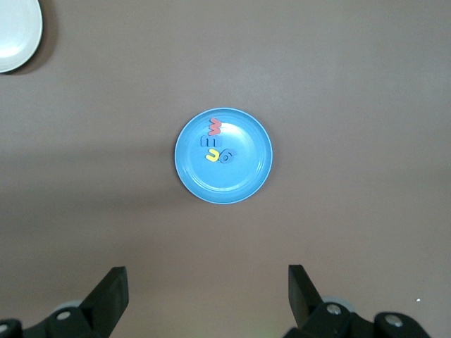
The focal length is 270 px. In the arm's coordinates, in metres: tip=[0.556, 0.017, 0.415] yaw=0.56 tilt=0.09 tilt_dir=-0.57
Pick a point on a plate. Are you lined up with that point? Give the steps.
Plate: pixel (223, 147)
Where the gripper would land: (212, 160)
Gap right in the picture ≈ 0.022 m
Gap up in the picture ≈ 0.026 m
Picture right, in the arm's axes = (cos(yaw), sin(yaw)) = (cos(0.56), sin(0.56)) = (0.847, 0.531)
Picture up, in the arm's axes = (-sin(yaw), cos(yaw)) = (-0.531, 0.847)
Move = gap right · picture right + gap up · picture up = 0.022 · (0.847, 0.531) + 0.026 · (-0.531, 0.847) = (0.005, 0.034) m
New position = tip + move = (0.556, 0.017) + (0.005, 0.034) = (0.561, 0.051) m
Distance to move = √(0.005² + 0.034²) = 0.034 m
Lined up (within 0.02 m)? 0.034 ≥ 0.02, so no
